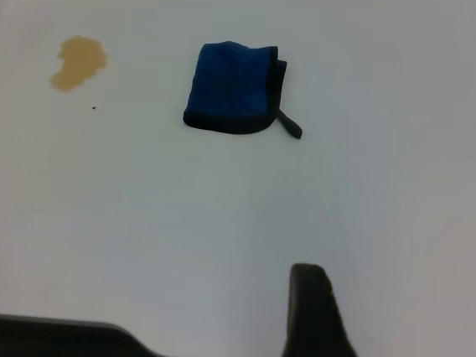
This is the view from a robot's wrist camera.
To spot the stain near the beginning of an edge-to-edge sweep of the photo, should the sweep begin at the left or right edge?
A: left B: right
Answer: A
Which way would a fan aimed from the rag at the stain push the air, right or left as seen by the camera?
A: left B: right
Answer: A
